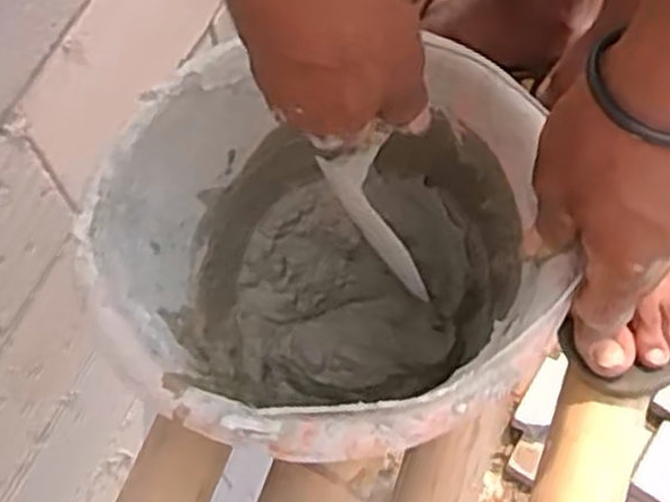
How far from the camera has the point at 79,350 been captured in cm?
104.8

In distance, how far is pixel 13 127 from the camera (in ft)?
2.515

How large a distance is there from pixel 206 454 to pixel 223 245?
0.136m

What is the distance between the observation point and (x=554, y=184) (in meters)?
0.376

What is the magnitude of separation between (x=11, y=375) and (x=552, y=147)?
721mm

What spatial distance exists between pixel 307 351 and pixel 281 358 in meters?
0.018

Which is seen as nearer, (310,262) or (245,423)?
(245,423)

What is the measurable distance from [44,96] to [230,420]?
492 millimetres

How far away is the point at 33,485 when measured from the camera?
1073mm

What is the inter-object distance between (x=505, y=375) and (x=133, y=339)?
0.177m

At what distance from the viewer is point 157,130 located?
0.510 metres

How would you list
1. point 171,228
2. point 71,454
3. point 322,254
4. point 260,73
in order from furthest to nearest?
point 71,454 → point 322,254 → point 171,228 → point 260,73

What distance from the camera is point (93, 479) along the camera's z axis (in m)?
1.252

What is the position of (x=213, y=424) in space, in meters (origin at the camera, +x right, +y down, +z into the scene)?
(-0.055, 0.079, 0.410)

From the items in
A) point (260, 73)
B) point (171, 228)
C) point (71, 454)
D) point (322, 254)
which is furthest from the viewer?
point (71, 454)

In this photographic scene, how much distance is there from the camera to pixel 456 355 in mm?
534

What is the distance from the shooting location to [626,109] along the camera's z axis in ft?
1.089

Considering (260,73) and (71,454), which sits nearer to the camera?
(260,73)

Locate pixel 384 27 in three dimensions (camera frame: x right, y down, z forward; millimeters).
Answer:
(19, -87, 352)

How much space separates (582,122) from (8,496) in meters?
0.888

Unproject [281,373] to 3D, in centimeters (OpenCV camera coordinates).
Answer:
(-3.4, 7.8, 57.6)

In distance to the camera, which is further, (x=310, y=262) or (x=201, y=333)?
(x=310, y=262)

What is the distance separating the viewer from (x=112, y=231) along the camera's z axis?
0.480 metres
